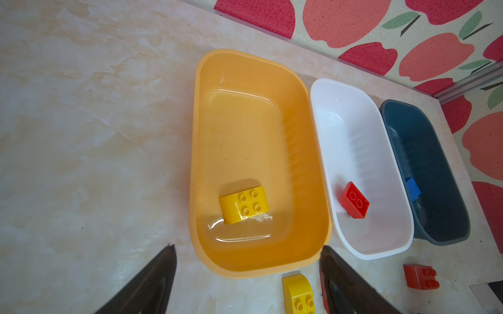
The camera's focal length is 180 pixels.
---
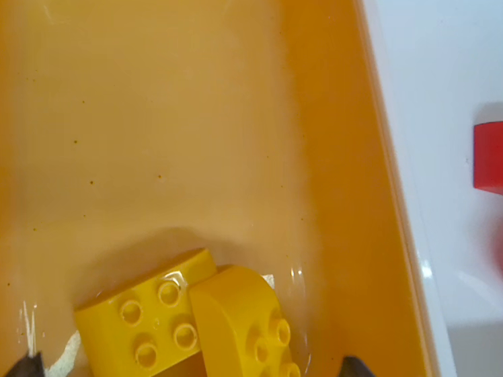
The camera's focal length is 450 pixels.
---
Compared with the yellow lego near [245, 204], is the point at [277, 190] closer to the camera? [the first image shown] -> No
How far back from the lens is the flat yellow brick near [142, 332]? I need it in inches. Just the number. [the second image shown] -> 7.2
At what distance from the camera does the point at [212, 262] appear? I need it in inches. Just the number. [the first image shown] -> 6.0
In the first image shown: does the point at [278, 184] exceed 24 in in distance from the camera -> No
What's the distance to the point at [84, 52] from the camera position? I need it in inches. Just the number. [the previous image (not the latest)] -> 9.0
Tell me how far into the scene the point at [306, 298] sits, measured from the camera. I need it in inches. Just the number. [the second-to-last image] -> 8.6
